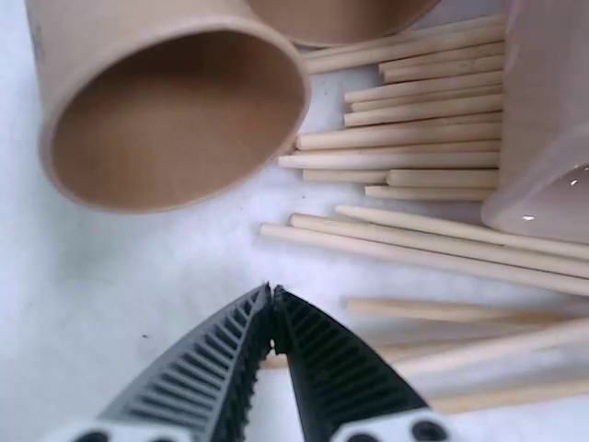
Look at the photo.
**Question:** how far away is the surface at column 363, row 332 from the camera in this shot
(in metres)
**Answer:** 0.157 metres from the camera.

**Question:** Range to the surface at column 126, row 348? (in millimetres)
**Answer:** Its depth is about 169 millimetres.

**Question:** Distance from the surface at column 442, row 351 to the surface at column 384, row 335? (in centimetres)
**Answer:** 2.1 centimetres or so.

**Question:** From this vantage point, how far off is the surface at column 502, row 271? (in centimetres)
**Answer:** The depth is 15.1 centimetres.

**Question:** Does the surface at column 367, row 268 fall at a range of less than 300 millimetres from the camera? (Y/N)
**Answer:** Y

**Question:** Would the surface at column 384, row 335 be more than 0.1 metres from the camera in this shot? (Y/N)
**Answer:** Y

